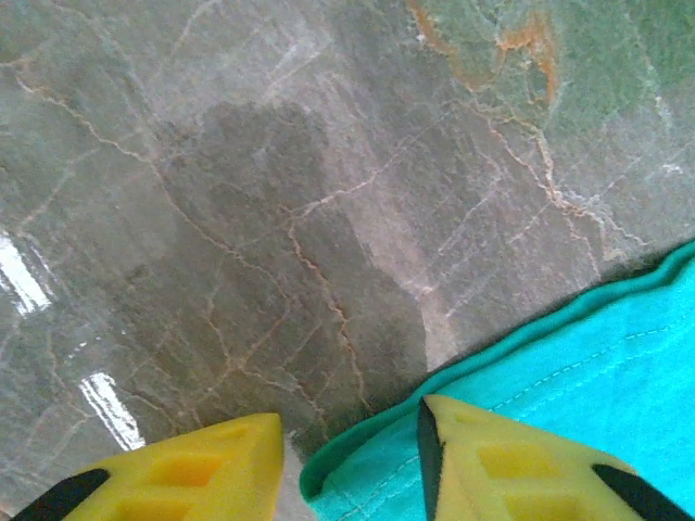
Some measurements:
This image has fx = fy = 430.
deeper object, pixel (62,395) vs the teal t-shirt at (565,413) = the teal t-shirt at (565,413)
pixel (557,233) z distance from camera = 3.9 inches
pixel (467,36) to the teal t-shirt at (565,413) straight line = 3.6 inches
straight-line distance pixel (62,395) to pixel (479,98) = 4.0 inches
pixel (608,78) camera depth = 3.7 inches
estimated depth of pixel (479,98) = 3.4 inches
Euclidean distance pixel (430,395) to pixel (550,165) = 2.2 inches
